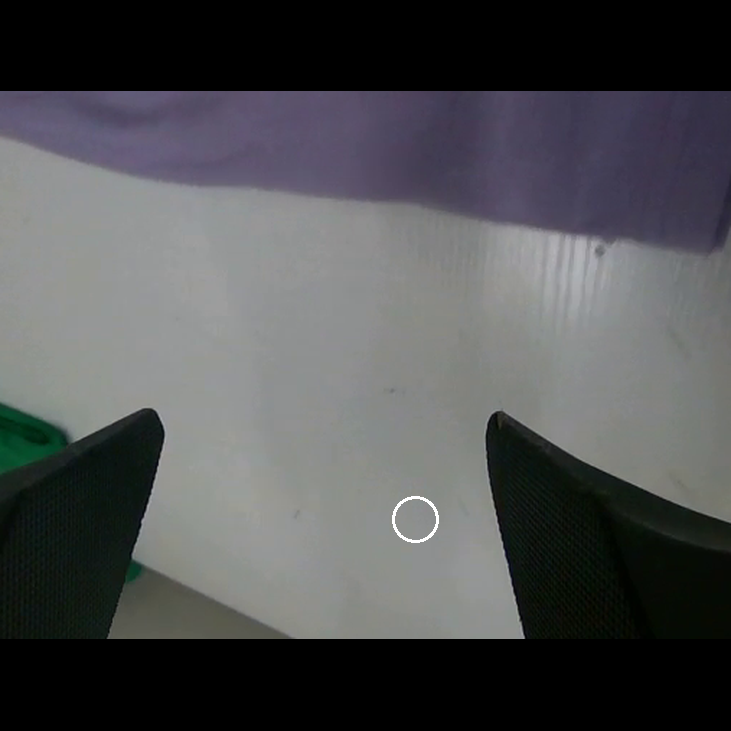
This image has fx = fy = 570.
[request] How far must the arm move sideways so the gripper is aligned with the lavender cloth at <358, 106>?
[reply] Right by 1.1cm.
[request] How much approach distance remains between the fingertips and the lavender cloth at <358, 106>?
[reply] About 12.1cm.
